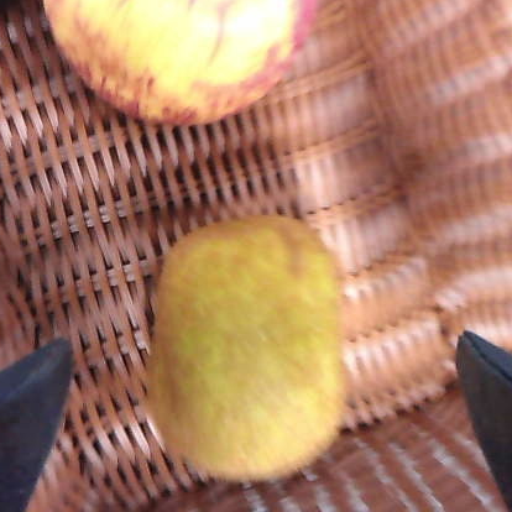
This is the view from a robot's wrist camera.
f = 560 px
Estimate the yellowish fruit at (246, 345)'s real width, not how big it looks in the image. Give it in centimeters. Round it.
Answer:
around 5 cm
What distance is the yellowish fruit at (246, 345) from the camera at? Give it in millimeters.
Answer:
around 137 mm
